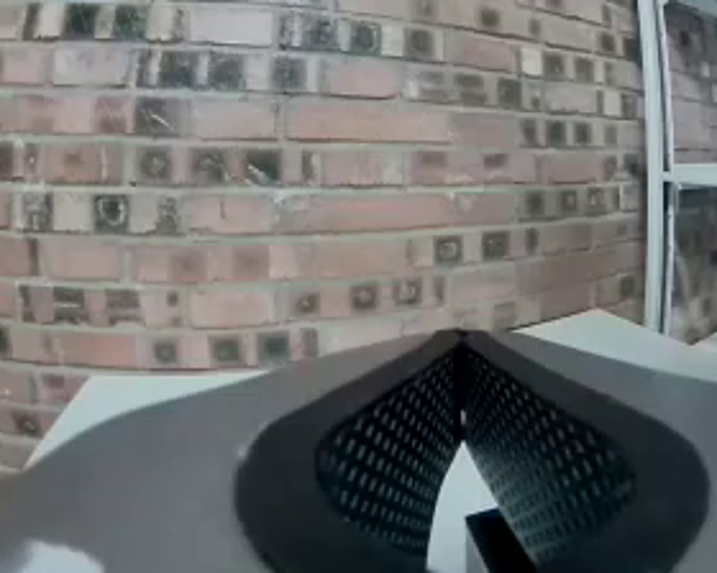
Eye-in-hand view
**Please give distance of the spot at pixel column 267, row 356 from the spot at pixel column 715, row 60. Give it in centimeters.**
Best guess: 123.9 centimeters.

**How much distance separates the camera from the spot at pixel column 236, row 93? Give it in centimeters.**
46.0 centimeters from the camera.

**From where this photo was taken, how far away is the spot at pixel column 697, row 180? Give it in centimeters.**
I'd estimate 48.2 centimeters.

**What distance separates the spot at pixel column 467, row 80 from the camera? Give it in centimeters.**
The depth is 50.2 centimeters.

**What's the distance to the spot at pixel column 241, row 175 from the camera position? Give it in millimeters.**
It's roughly 492 millimeters from the lens.

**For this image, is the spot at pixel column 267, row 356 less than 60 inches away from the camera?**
yes

